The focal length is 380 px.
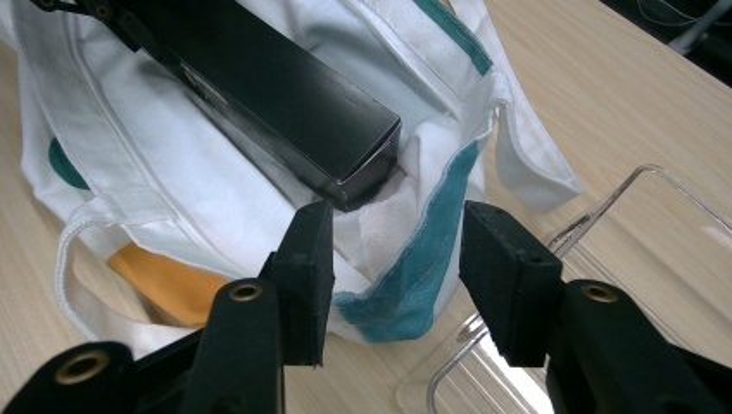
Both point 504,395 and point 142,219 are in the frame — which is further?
point 504,395

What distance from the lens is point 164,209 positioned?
185 mm

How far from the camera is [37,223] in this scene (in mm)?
212

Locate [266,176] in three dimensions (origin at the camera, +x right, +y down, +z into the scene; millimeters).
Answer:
(-59, -18, 225)

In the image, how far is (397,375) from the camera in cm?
19.4

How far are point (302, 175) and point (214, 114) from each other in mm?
80

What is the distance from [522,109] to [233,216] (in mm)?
213

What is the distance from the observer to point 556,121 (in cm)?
28.9

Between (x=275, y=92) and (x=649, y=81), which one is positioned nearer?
(x=275, y=92)

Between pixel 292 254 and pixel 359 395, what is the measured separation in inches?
5.61

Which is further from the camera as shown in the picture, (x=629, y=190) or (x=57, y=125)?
(x=629, y=190)

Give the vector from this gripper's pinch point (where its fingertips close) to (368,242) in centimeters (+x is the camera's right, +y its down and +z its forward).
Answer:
(-0.7, 1.0, 5.7)

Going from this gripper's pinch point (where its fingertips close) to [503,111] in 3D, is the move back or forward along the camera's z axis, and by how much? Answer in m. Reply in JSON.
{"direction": "forward", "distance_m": 0.045}

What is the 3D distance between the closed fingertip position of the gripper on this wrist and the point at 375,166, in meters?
0.089

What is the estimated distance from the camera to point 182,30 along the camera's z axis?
0.697 ft

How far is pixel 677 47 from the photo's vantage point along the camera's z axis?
130.2 cm

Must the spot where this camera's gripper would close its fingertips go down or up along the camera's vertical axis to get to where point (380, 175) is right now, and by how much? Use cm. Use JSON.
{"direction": "up", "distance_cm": 2.4}

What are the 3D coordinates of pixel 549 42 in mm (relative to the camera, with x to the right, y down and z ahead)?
(162, -145, 328)

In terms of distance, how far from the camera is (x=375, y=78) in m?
0.229

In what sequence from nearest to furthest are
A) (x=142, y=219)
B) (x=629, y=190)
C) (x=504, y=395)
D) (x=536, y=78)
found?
(x=142, y=219), (x=504, y=395), (x=629, y=190), (x=536, y=78)

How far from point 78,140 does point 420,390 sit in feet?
0.736

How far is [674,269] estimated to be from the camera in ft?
0.788

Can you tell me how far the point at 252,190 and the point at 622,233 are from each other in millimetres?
239

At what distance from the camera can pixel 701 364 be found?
0.199ft

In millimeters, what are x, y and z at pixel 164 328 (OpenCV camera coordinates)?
(-95, 58, 177)

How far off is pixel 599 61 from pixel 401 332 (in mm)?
313

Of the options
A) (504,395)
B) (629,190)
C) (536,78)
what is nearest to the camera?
(504,395)
